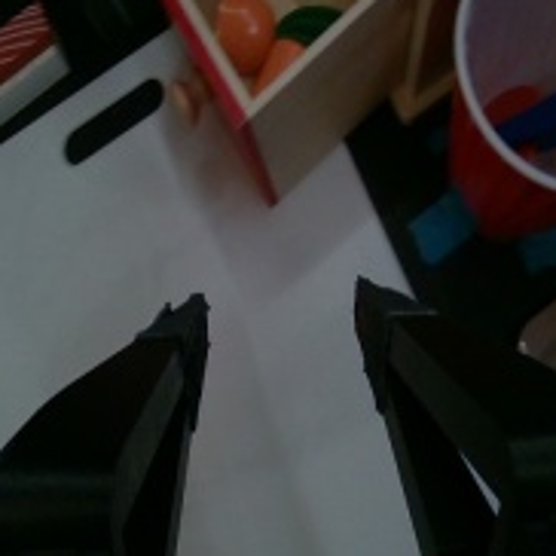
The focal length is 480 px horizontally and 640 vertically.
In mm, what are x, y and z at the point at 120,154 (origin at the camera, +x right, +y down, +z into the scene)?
(-110, -65, 329)

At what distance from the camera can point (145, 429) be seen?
85 millimetres

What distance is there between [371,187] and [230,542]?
0.18 meters

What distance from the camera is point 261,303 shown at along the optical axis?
0.964 ft

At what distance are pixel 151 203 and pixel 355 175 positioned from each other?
135mm

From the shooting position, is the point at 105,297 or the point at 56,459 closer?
the point at 56,459

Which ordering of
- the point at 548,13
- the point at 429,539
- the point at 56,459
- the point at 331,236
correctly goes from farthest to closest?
1. the point at 331,236
2. the point at 548,13
3. the point at 429,539
4. the point at 56,459

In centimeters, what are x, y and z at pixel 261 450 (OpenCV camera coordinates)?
(-1.0, 7.3, 27.5)

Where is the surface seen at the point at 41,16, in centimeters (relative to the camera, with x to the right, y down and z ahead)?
(-16.7, -13.8, 32.5)

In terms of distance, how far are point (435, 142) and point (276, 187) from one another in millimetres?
104

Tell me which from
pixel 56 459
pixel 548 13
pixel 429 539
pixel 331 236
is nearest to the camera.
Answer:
pixel 56 459

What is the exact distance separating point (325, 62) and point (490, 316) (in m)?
0.14

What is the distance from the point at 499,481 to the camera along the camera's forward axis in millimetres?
77

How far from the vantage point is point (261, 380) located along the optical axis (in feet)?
0.93

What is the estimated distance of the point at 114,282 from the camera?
0.31 m

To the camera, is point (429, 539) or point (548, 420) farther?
point (429, 539)

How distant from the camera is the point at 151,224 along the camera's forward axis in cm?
31.5

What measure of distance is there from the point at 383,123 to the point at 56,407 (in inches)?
10.50

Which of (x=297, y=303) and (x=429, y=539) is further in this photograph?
(x=297, y=303)

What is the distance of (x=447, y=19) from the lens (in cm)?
24.4

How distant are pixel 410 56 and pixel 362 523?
0.20 meters

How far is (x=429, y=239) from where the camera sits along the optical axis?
29.0cm

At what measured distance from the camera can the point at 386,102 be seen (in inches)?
12.31
